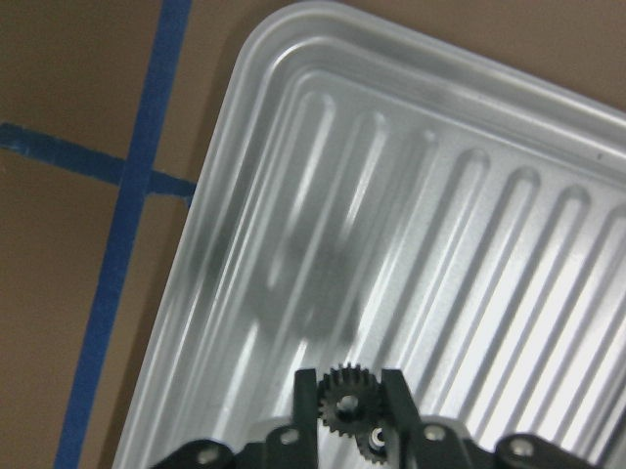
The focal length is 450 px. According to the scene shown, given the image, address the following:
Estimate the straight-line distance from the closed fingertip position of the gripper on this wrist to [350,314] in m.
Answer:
0.03

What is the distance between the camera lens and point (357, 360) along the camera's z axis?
0.591 feet

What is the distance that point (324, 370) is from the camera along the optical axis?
0.594 feet

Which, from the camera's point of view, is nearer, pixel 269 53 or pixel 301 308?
pixel 269 53

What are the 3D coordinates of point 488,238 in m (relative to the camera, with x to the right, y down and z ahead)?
(0.065, 0.002, 0.172)

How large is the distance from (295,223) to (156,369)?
7.9 cm

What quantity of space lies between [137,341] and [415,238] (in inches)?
4.56

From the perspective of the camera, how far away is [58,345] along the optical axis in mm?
180

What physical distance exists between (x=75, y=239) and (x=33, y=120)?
4.6 centimetres

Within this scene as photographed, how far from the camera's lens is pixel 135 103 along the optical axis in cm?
16.4

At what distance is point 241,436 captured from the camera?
186 mm

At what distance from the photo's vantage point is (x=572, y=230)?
17.1cm

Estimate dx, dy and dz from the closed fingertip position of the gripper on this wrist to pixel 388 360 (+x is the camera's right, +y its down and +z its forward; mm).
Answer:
(17, -8, 20)

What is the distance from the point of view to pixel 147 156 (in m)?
0.17

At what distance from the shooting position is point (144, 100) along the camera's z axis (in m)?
0.16

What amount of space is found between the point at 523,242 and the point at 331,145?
0.08 meters

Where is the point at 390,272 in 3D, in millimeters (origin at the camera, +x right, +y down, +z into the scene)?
(29, 14, 174)

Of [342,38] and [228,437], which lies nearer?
[342,38]

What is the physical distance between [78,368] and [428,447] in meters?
0.14

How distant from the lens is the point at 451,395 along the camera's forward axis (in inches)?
7.19

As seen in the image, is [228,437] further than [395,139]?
Yes

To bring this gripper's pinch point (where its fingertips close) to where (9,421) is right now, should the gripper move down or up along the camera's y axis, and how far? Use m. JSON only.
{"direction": "down", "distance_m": 0.020}

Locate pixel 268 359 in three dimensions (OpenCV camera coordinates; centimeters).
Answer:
(-1.8, 4.9, 18.0)

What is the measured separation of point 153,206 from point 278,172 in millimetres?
49

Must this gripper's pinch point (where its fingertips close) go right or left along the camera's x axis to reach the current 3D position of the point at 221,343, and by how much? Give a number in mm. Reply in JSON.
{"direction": "left", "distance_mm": 48}
